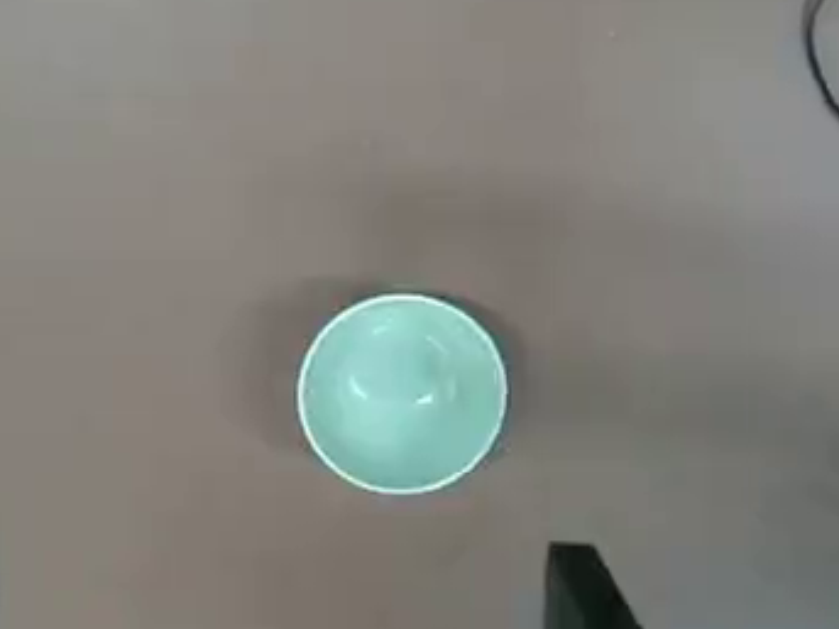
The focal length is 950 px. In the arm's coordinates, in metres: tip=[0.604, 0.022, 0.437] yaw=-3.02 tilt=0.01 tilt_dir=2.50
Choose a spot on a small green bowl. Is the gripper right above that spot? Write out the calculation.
Small green bowl: at (402, 385)
Spot straight below the gripper: (317, 240)
Error right in the image ≈ 0.052 m
Error up in the image ≈ -0.089 m
Image right, in the arm's axes = (cos(yaw), sin(yaw)) = (cos(-3.02), sin(-3.02)) = (-0.993, -0.121)
Image up, in the arm's axes = (-sin(yaw), cos(yaw)) = (0.121, -0.993)
Move = error right × image right + error up × image up = 0.052 × (-0.993, -0.121) + (-0.089) × (0.121, -0.993) = (-0.062, 0.082) m
Goal = tip + move = (0.604, 0.022) + (-0.062, 0.082) = (0.542, 0.104) m
Length of the move = √((-0.062)² + 0.082²) = 0.103 m
Lined up (within 0.02 m)? 0.103 ≥ 0.02, so no
